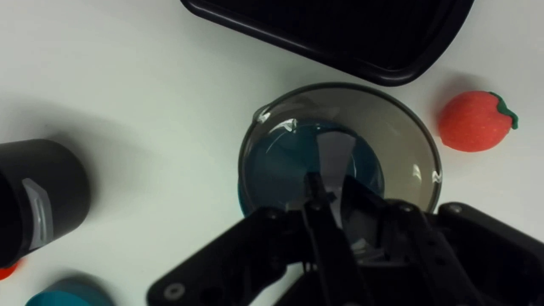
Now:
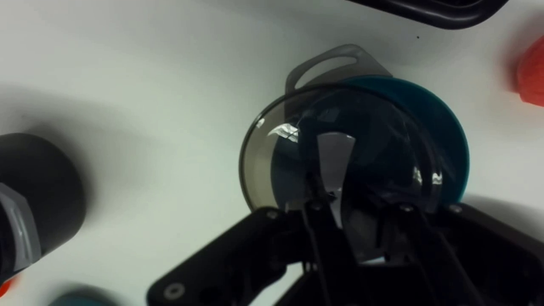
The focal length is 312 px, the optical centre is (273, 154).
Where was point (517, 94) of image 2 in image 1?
[439, 138]
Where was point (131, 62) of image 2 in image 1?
[139, 89]
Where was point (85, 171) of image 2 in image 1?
[92, 174]
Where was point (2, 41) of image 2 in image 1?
[37, 64]
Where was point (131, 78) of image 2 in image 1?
[137, 101]
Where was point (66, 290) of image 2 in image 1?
[64, 275]
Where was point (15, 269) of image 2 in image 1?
[30, 248]
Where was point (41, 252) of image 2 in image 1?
[53, 236]
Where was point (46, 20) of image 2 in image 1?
[74, 51]
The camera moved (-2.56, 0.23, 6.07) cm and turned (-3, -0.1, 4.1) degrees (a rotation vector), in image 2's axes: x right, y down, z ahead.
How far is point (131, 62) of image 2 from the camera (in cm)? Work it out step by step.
Match in image 1: (139, 89)
Lens distortion: small
Without the rotation = (139, 89) rotated by (3, 0.1, -4.1) degrees = (133, 82)
Parallax in y = 82 - 62 = 20 px
Pixels from centre = 82 - 154 = -72 px
Depth = (focal length * move down - pixels from centre * move ahead) / parallax = (312 * 0.23 - (-72) * 6.07) / 20 = (71.76 - (-437.04)) / 20 = 508.8 / 20 = 25.4 cm
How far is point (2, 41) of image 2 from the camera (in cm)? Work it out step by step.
Match in image 1: (37, 64)
Lens distortion: small
Without the rotation = (37, 64) rotated by (3, 0.1, -4.1) degrees = (28, 64)
Parallax in x = 28 - 2 = 26 px
Pixels from centre = 28 - 273 = -245 px
Depth = (focal length * move right - pixels from centre * move ahead) / parallax = (312 * (-2.56) - (-245) * 6.07) / 26 = (-798.72 - (-1487.15)) / 26 = 688.43 / 26 = 26.5 cm
